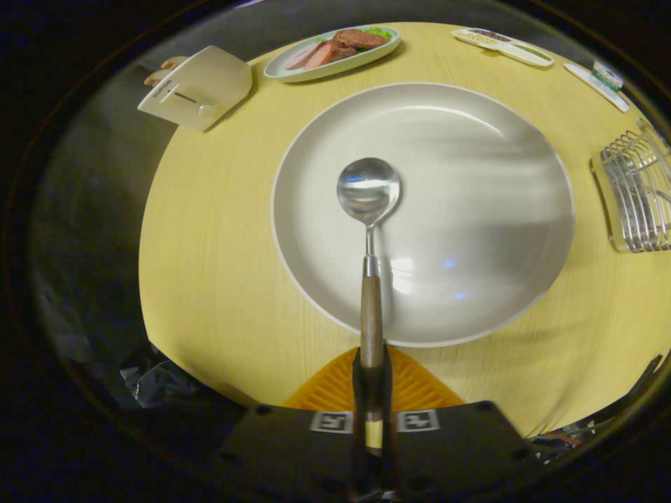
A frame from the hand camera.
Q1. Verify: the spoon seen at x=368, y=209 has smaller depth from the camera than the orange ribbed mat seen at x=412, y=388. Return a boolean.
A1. False

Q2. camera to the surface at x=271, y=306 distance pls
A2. 19.3cm.

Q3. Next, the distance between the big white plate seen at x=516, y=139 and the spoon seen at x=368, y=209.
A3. 13.2cm.

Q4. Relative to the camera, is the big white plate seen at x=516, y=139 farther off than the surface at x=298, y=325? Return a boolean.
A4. False

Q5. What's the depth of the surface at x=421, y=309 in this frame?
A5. 13.5cm.

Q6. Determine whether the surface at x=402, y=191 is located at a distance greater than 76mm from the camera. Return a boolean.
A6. True

